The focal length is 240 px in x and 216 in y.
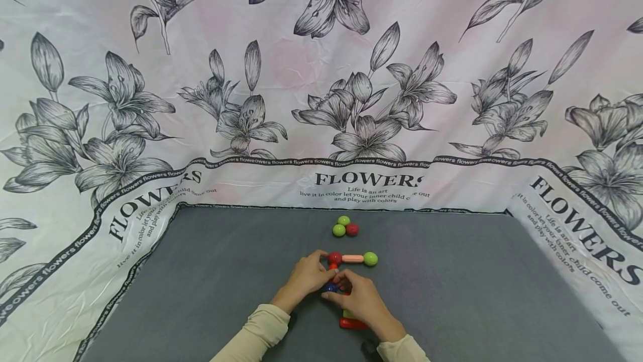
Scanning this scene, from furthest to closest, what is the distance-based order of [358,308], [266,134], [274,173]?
[274,173], [266,134], [358,308]

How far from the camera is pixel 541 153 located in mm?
610

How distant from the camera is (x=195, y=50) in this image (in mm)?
457

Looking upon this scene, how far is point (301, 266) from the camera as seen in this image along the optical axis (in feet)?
1.701

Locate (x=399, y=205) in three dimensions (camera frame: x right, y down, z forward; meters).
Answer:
(0.246, 0.078, 0.720)

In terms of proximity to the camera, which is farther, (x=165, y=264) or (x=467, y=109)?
(x=165, y=264)

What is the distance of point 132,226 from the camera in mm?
576

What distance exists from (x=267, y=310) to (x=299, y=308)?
125mm

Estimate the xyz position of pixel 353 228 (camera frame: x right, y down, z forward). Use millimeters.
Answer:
(100, 140, 661)

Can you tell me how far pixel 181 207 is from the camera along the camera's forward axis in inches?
30.11

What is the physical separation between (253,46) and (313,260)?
473 millimetres

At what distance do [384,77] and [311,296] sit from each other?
530 mm

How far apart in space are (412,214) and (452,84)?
408mm

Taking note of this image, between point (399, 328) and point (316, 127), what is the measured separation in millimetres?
464

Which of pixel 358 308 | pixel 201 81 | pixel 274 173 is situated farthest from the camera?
pixel 274 173

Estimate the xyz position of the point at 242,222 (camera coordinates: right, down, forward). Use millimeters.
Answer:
(-218, 132, 715)

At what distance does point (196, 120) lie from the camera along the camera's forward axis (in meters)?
0.545

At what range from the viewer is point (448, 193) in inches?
27.18

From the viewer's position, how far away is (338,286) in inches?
21.35

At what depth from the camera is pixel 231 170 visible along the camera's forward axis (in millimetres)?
651

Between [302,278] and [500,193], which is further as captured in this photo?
[500,193]

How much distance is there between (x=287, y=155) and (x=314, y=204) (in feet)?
0.676

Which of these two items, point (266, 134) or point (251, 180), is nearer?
point (266, 134)
